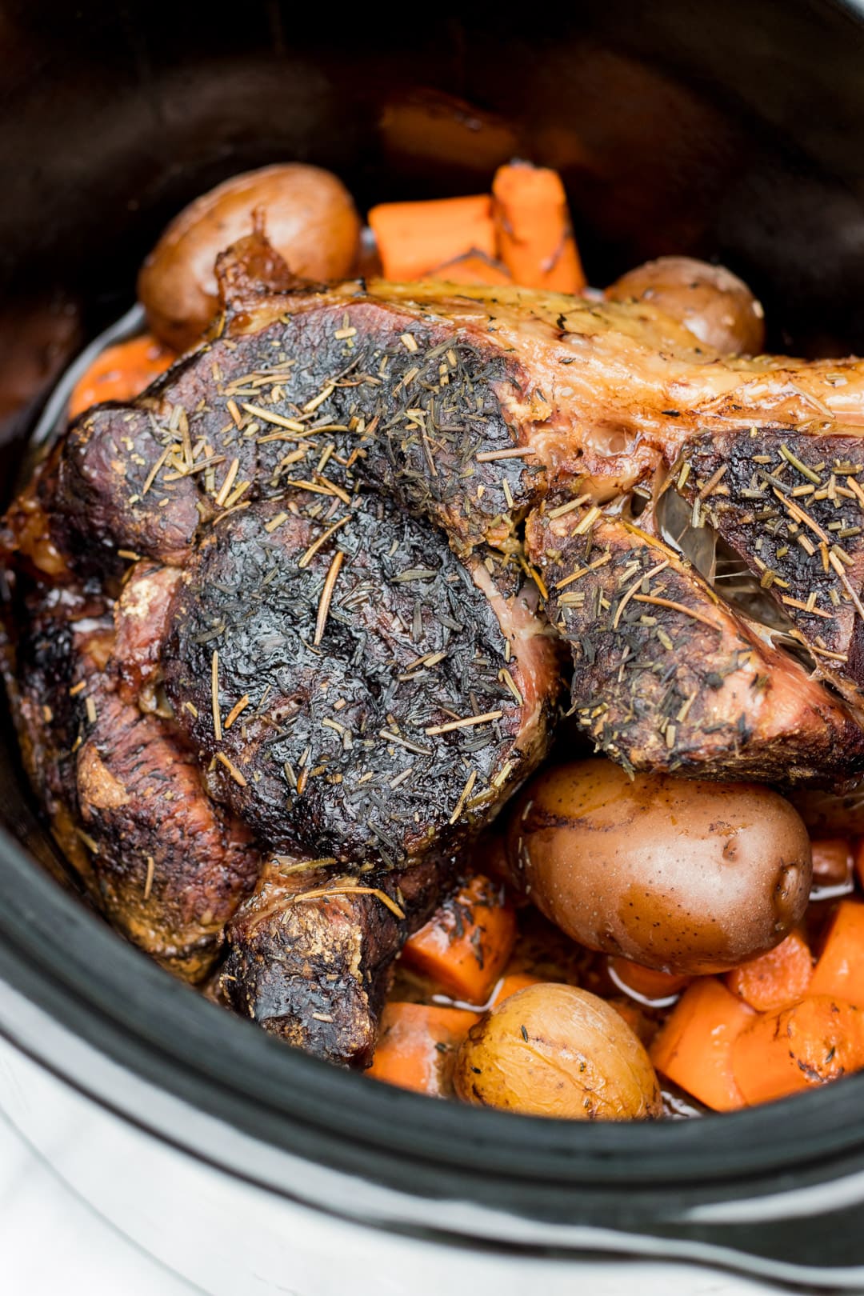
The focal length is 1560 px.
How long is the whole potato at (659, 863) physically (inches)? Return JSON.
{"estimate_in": 2.4}
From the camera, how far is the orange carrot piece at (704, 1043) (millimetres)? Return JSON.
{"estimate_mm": 338}
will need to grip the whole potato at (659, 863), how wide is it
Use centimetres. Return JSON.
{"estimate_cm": 3.7}
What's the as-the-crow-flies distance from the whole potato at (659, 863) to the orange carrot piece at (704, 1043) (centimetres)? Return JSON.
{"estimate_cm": 5.4}
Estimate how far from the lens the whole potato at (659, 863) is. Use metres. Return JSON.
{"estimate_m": 0.309}
